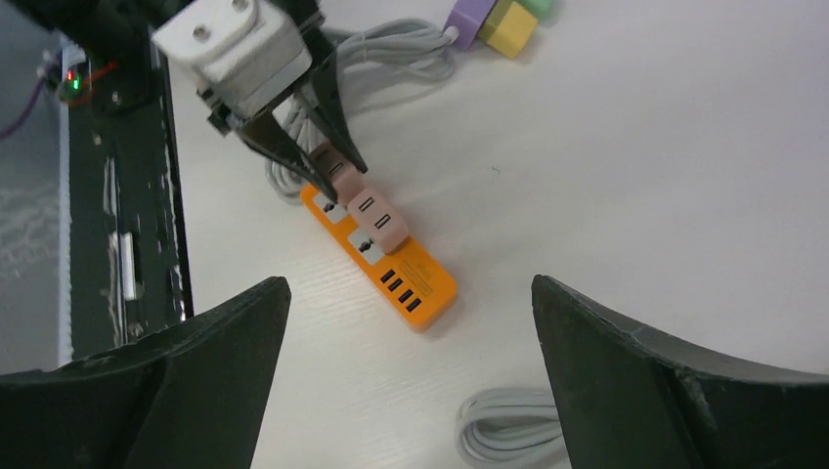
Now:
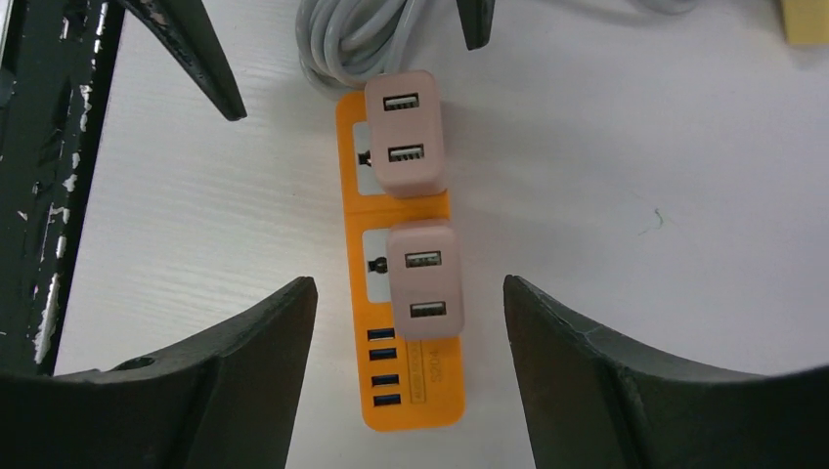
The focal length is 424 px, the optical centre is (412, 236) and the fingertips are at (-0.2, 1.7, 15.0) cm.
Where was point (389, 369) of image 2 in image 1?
[403, 289]
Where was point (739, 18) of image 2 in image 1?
[479, 62]
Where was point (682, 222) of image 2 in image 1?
[514, 167]
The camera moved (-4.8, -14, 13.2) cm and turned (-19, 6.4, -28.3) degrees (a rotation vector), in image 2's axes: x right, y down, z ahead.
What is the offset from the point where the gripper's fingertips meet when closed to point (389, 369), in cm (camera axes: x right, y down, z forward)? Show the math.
In image 1: (403, 289)
Lens distortion: small
Without the rotation = (403, 289) rotated by (19, -6.4, 28.3) degrees = (366, 129)
Disparity in y = 129 - 369 = -240 px
Pixels from centre = 129 - 236 = -107 px
Depth = (focal length × move down - pixels from centre × move ahead) / disparity = (424 × (-14) - (-107) × 13.2) / (-240) = (-5936 - (-1412.4)) / (-240) = -4523.6 / (-240) = 18.8 cm
Right of the camera = (x - centre x) × depth / focal length = (389 - 412) × 18.8 / 424 = -1.0 cm
Down from the camera = (y - centre y) × depth / focal length = (369 - 236) × 18.8 / 424 = 5.9 cm
Offset = (right, down, depth) - fingertips = (-1.0, 5.9, 18.8) - (-0.2, 1.7, 15.0) = (-0.8, 4.2, 3.8) cm
Is that point where the fingertips would close? no
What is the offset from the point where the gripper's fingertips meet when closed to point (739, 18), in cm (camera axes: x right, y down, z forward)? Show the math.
In image 1: (479, 62)
Lens distortion: small
Without the rotation = (479, 62) rotated by (19, -6.4, 28.3) degrees = (566, -66)
Disparity in x = 566 - 739 = -173 px
Pixels from centre = 566 - 412 = 154 px
Depth = (focal length × move right - pixels from centre × move ahead) / disparity = (424 × (-4.8) - 154 × 13.2) / (-173) = (-2035.2 - 2032.8) / (-173) = -4068 / (-173) = 23.5 cm
Right of the camera ≈ 18.3 cm
Down from the camera ≈ -12.2 cm
Offset = (right, down, depth) - fingertips = (18.3, -12.2, 23.5) - (-0.2, 1.7, 15.0) = (18.5, -13.9, 8.5) cm
Is that point where the fingertips would close? no
